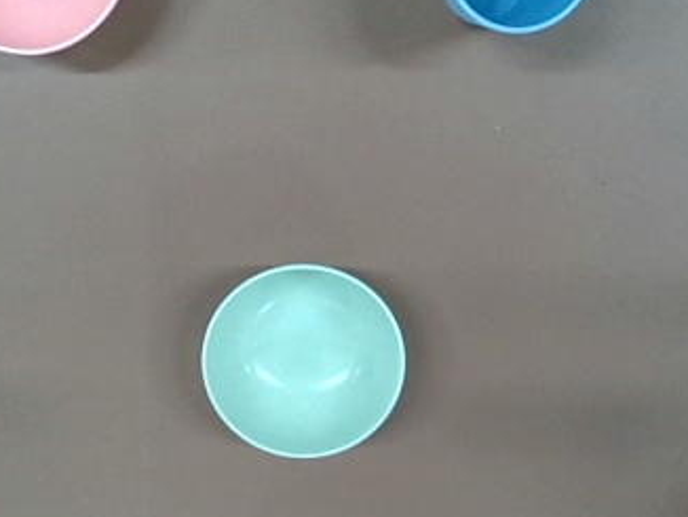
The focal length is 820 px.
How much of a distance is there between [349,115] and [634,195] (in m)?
0.21

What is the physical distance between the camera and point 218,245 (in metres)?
0.58

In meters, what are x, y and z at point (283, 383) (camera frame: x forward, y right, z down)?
(0.585, -0.044, 0.090)

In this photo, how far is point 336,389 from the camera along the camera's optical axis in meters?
0.58

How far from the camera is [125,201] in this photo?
22.38 inches

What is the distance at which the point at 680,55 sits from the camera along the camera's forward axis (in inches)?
22.04

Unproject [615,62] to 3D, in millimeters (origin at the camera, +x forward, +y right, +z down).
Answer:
(559, 181, -131)

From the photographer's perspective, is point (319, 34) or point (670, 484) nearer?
point (319, 34)

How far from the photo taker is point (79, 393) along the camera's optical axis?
59.4 centimetres

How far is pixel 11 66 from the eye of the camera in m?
0.55

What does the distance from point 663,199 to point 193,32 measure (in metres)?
0.34

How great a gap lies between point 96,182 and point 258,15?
0.522 feet

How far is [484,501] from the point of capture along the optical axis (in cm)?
61.8

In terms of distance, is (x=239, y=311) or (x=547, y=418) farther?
(x=547, y=418)

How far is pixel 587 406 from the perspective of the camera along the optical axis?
23.82 inches

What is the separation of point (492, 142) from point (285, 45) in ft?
0.51

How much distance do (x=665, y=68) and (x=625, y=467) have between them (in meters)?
0.29

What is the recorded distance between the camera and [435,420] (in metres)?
0.60

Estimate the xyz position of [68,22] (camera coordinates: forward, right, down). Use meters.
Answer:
(0.522, -0.176, -0.151)

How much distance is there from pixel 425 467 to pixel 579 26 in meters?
0.33

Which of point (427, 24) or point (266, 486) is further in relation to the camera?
point (266, 486)
